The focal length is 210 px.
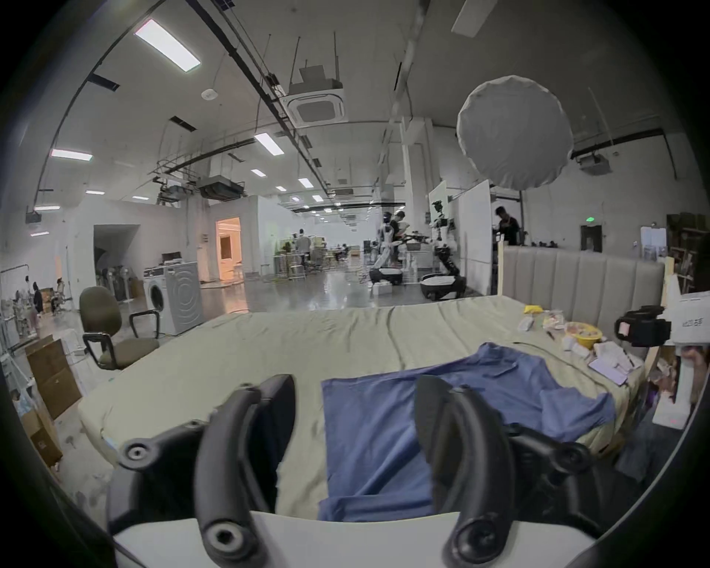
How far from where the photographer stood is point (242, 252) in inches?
258.68

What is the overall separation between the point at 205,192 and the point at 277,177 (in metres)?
2.693

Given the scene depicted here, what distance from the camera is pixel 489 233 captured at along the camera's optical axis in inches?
101.72

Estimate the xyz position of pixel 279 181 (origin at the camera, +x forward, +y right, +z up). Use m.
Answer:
(6.944, -2.861, 3.891)

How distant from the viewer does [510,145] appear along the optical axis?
922 millimetres

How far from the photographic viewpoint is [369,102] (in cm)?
450.0

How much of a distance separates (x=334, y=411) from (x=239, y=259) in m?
7.615

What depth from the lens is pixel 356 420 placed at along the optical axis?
39.6 cm

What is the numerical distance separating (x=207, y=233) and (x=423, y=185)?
756.1cm

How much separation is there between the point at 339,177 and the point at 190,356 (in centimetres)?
831.9

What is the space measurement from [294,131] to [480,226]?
4.550 metres

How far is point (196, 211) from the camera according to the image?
18.855 ft

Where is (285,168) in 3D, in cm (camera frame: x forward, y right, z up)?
(662.2, -254.1, 420.8)

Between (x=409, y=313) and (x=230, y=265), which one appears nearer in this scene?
(x=409, y=313)

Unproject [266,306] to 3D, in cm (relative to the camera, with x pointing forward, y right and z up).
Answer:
(342.8, -154.8, -36.6)

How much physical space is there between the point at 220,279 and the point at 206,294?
6.142ft

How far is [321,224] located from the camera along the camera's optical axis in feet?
23.739

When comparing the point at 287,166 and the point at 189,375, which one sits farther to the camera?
the point at 287,166

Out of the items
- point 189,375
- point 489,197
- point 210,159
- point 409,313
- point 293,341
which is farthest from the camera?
point 210,159

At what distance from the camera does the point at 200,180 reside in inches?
198.26

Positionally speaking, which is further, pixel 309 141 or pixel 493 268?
pixel 309 141

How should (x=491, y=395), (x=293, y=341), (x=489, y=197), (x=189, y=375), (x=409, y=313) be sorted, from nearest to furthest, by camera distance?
(x=491, y=395)
(x=189, y=375)
(x=293, y=341)
(x=409, y=313)
(x=489, y=197)

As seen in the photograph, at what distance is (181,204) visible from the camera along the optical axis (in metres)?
5.453
